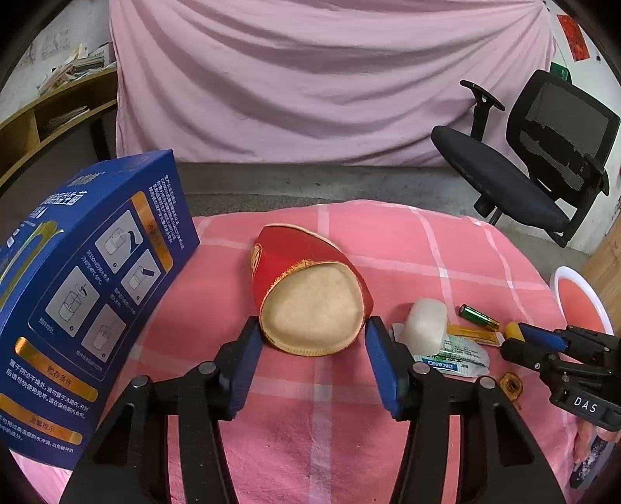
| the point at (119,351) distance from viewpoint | 8.7 cm. |
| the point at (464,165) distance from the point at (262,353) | 64.5 cm. |
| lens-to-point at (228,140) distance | 75.7 cm. |
